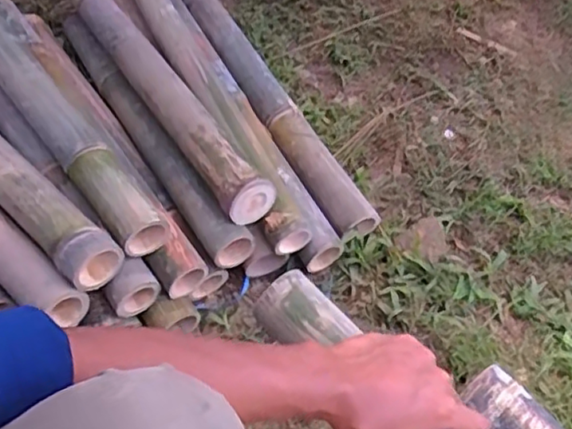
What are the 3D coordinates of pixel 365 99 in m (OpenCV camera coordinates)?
(0.141, -0.204, 1.108)

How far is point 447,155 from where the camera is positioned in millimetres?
1026

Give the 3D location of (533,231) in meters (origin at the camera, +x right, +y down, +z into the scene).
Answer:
(0.368, 0.025, 0.935)

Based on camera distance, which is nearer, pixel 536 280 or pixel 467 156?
pixel 536 280

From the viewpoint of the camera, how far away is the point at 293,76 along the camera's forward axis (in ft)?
3.669

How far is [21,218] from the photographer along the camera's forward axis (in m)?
0.738

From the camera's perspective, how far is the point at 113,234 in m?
0.736

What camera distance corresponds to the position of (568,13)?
132.4 cm

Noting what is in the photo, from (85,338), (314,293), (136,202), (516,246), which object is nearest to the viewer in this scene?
(85,338)

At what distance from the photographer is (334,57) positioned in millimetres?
1170

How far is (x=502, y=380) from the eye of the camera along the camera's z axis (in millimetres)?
676

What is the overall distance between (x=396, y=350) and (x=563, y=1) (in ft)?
3.719

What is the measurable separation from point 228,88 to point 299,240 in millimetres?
296

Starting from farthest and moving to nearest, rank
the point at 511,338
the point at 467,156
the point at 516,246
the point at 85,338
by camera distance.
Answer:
the point at 467,156 → the point at 516,246 → the point at 511,338 → the point at 85,338

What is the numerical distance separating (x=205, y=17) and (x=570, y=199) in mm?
687

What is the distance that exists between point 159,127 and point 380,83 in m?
0.445

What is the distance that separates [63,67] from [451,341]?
0.722 metres

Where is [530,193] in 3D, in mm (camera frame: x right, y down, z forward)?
(378, -33, 973)

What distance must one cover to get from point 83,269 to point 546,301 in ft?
2.007

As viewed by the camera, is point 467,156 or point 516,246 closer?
point 516,246

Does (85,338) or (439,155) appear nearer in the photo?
(85,338)

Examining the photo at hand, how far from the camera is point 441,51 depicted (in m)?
1.210

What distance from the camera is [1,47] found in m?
0.856
